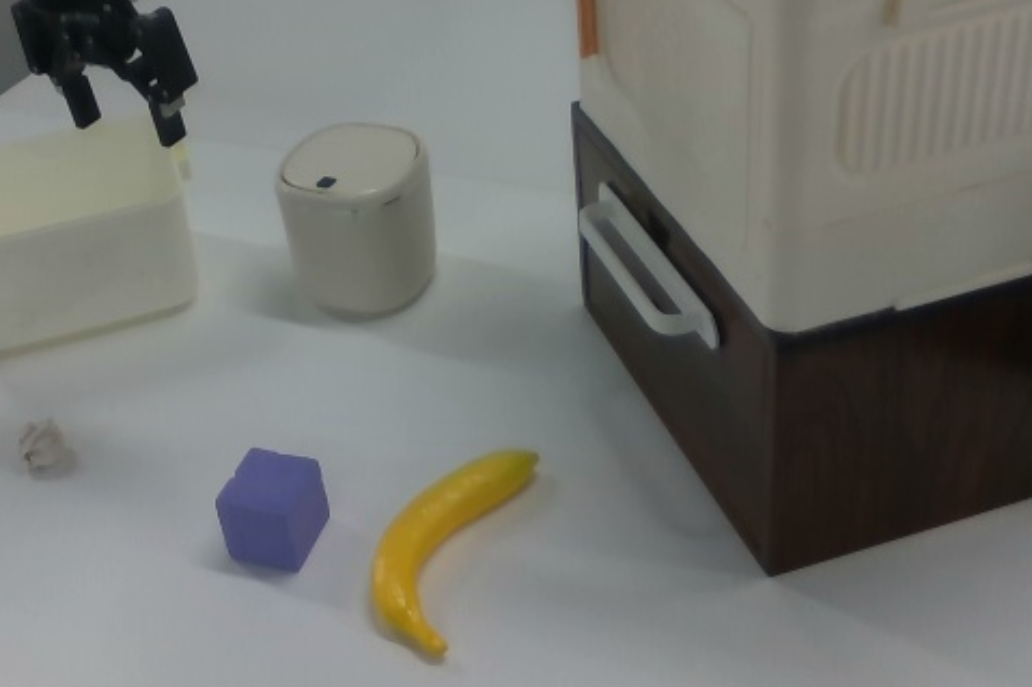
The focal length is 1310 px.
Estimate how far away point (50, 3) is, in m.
0.890
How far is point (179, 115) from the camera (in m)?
0.945
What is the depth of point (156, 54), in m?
0.896
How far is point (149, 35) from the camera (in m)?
0.889
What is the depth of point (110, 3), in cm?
89.8
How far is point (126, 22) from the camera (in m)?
0.907
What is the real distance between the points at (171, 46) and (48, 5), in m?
0.087
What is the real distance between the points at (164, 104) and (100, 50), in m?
0.058
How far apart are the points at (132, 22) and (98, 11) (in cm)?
2.6
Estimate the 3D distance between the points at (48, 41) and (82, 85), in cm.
4.1
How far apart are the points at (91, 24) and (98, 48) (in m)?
0.018
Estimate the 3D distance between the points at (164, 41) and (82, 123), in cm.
13.2
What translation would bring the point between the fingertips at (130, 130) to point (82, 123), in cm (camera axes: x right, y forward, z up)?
-4.0, 1.8, 0.6
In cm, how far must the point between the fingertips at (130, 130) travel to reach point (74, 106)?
4.8
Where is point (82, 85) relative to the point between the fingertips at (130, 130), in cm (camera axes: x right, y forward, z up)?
-3.8, 1.1, 3.5
